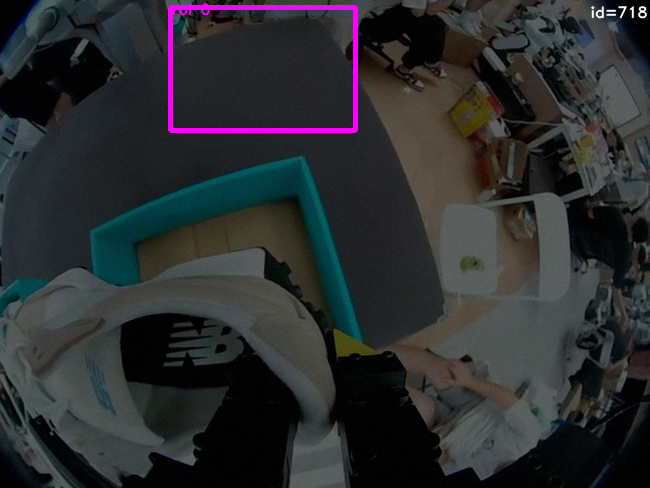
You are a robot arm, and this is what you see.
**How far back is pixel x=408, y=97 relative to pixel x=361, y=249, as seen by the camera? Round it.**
~100 centimeters

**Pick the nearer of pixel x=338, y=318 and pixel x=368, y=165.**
pixel x=338, y=318

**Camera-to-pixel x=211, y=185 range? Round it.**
~28 centimeters

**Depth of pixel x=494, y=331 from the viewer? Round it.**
~134 centimeters

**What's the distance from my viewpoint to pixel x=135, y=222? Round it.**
~28 centimeters

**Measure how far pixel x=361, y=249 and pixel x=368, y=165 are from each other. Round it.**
~18 centimeters

